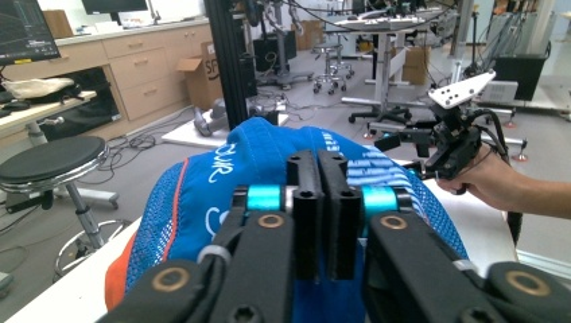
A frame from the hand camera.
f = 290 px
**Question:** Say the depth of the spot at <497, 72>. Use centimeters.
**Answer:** 228.5 centimeters

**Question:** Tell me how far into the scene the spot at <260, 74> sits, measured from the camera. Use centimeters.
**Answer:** 378.1 centimeters

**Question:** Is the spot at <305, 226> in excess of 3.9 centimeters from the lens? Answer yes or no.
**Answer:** yes

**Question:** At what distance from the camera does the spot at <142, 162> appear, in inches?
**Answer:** 83.6 inches

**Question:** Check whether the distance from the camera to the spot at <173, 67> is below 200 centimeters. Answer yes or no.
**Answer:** no

